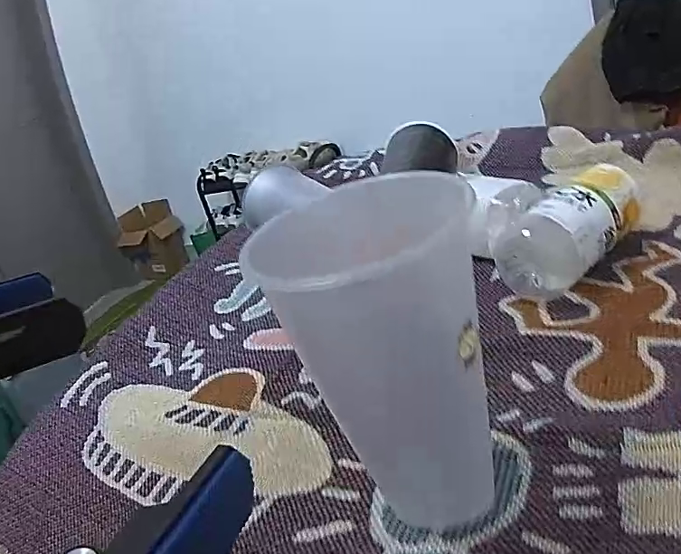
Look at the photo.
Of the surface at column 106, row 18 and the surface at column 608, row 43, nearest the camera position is the surface at column 608, row 43.
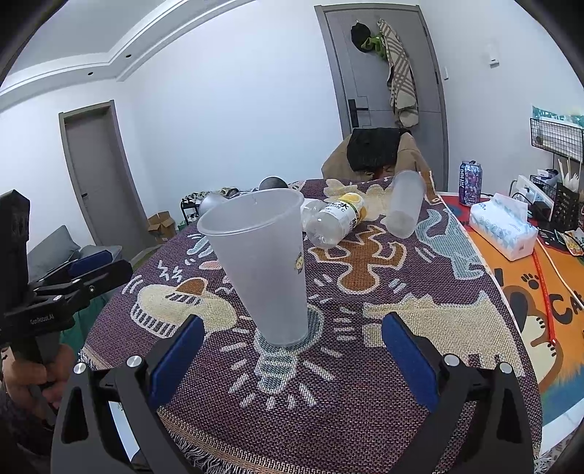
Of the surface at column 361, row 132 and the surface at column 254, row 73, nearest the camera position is the surface at column 361, row 132.
